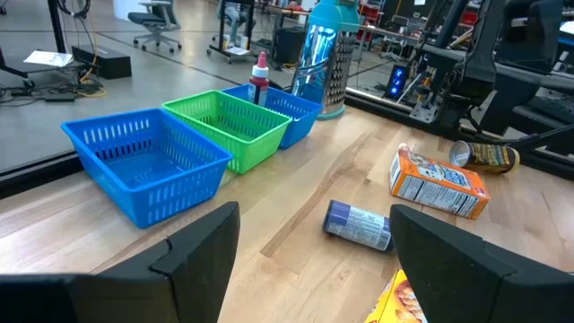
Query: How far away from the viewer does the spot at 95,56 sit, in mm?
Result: 2556
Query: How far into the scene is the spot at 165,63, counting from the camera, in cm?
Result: 302.8
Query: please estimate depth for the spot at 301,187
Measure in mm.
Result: 443
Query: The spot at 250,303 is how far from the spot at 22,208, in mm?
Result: 276
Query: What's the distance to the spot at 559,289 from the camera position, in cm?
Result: 4.7
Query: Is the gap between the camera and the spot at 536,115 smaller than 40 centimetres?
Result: Nope
